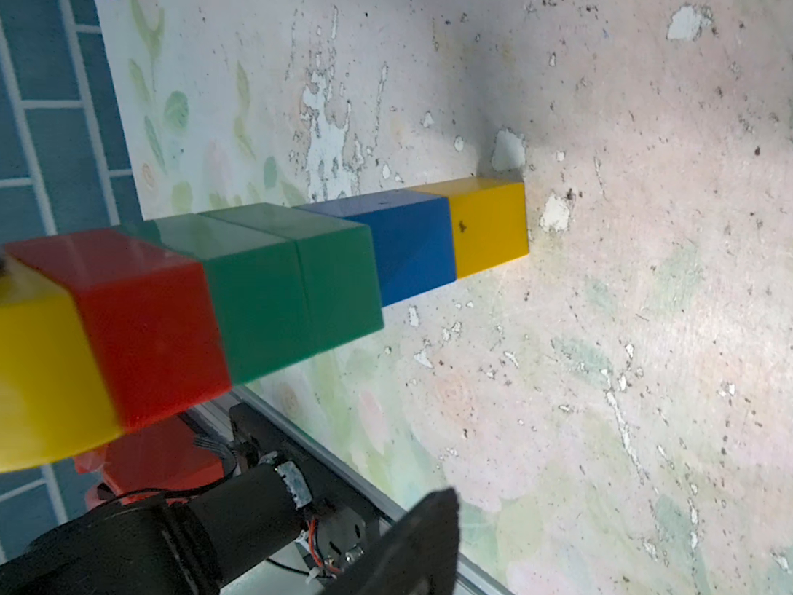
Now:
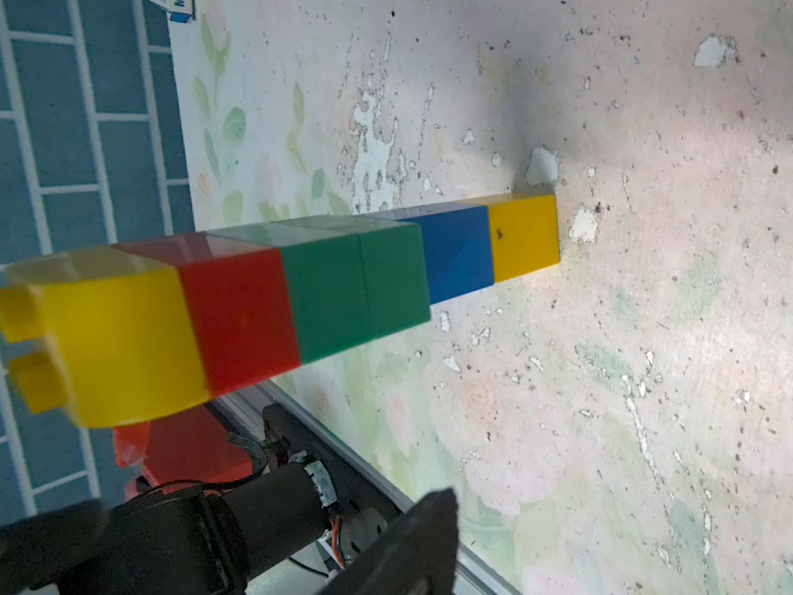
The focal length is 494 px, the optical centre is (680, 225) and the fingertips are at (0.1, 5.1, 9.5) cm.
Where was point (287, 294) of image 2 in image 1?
[213, 313]
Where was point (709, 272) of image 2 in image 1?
[689, 261]
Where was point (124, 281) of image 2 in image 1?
[5, 311]
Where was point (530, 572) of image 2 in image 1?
[514, 567]
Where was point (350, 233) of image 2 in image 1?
[288, 239]
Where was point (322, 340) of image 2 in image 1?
[256, 361]
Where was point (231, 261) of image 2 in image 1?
[140, 280]
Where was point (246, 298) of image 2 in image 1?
[161, 321]
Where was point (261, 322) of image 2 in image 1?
[180, 345]
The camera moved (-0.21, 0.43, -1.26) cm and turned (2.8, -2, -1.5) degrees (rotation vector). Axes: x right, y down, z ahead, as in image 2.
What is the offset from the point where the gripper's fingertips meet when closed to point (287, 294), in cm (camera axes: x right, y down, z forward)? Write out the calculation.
Match in image 1: (213, 313)
Lens distortion: small
Corrected for the turn = (213, 313) rotated by (-2.8, 2, 1.5) degrees = (238, 323)
Disparity in x = 238 - 287 = -49 px
Pixels from centre = 238 - 680 = -442 px
Depth = (focal length * move right - pixels from centre * move ahead) / disparity = (494 * (-0.21) - (-442) * (-1.26)) / (-49) = (-103.74 - 556.92) / (-49) = -660.66 / (-49) = 13.5 cm
Right of the camera = (x - centre x) * depth / focal length = (287 - 680) * 13.5 / 494 = -10.7 cm
Down from the camera = (y - centre y) * depth / focal length = (294 - 225) * 13.5 / 494 = 1.9 cm
From the fingertips = (right, down, depth) - fingertips = (-10.7, 1.9, 13.5) - (0.1, 5.1, 9.5) = (-10.8, -3.2, 4.0) cm
If I closed now, would that point be between the fingertips? no
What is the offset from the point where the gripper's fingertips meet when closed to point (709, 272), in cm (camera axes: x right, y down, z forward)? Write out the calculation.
Match in image 1: (689, 261)
Lens distortion: small
Corrected for the turn = (689, 261) rotated by (-2.8, 2, 1.5) degrees = (705, 286)
Disparity in y = 286 - 272 = 14 px
Pixels from centre = 286 - 225 = 61 px
Depth = (focal length * move down - pixels from centre * move ahead) / disparity = (494 * 0.43 - 61 * (-1.26)) / 14 = (212.42 - (-76.86)) / 14 = 289.28 / 14 = 20.7 cm
Right of the camera: about 1.2 cm
Down from the camera: about 1.8 cm
From the fingertips = (right, down, depth) - fingertips = (1.2, 1.8, 20.7) - (0.1, 5.1, 9.5) = (1.1, -3.3, 11.2) cm
If I closed now, would that point be between the fingertips? no
